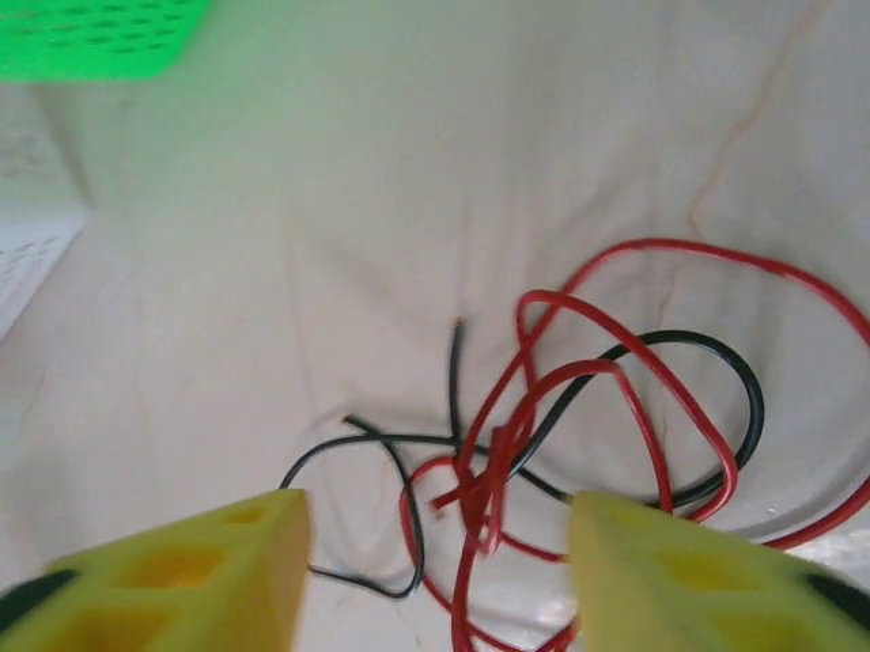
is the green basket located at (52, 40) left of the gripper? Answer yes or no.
yes
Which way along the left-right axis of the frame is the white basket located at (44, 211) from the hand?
left
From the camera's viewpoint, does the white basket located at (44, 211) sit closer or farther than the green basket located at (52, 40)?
farther
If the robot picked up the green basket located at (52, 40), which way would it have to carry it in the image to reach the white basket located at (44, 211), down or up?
down
